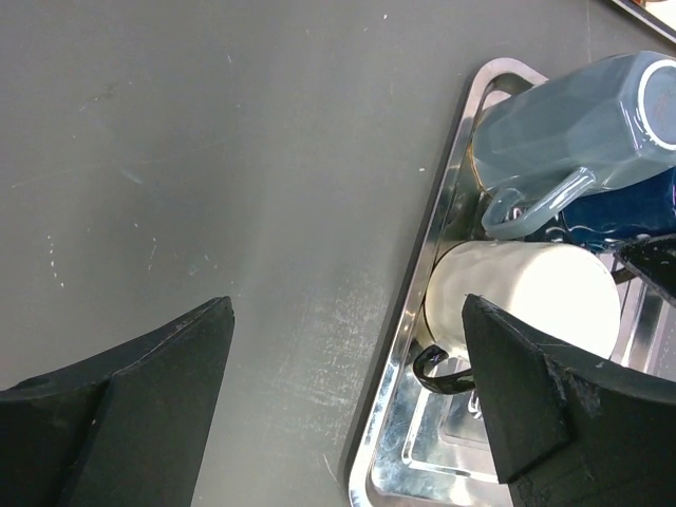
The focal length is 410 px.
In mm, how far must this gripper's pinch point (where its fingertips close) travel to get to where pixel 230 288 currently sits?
122

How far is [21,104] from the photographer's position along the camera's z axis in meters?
0.212

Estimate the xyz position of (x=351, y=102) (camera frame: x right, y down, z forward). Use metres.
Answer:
(0.005, -0.100, 0.272)

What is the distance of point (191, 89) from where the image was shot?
23.9cm

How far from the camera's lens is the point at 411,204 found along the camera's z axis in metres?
0.289

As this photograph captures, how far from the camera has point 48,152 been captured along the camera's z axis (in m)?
0.216

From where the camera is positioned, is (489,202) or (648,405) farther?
(489,202)

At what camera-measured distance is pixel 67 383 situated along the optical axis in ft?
0.240

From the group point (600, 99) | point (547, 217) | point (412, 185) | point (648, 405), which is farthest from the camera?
point (412, 185)

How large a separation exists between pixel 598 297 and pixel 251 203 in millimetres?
210

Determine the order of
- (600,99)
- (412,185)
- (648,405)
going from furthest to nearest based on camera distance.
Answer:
1. (412,185)
2. (600,99)
3. (648,405)

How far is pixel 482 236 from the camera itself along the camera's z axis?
1.006 ft

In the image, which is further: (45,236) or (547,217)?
(547,217)

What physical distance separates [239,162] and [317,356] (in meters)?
0.132

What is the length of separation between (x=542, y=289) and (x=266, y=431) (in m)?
0.184

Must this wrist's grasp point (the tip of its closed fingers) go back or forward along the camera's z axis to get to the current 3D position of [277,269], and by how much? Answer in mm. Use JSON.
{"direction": "forward", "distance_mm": 109}

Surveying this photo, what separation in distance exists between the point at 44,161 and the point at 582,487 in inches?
10.33

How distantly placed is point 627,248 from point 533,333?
241 mm

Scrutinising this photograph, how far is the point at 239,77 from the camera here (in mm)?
248

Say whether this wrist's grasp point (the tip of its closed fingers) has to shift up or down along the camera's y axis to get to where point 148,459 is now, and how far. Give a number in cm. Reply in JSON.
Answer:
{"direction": "down", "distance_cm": 2.5}

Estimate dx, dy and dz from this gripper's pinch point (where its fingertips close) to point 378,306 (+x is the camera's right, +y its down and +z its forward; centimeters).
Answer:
(2.3, 1.7, 13.3)

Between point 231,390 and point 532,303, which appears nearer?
point 532,303

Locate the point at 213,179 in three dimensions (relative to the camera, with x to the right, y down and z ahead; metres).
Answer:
(-0.077, -0.045, 0.244)

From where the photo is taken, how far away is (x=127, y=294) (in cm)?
23.0

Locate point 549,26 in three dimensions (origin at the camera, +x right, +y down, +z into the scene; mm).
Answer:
(166, -183, 328)

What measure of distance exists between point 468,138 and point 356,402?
0.664ft

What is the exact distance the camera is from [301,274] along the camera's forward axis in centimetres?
26.4
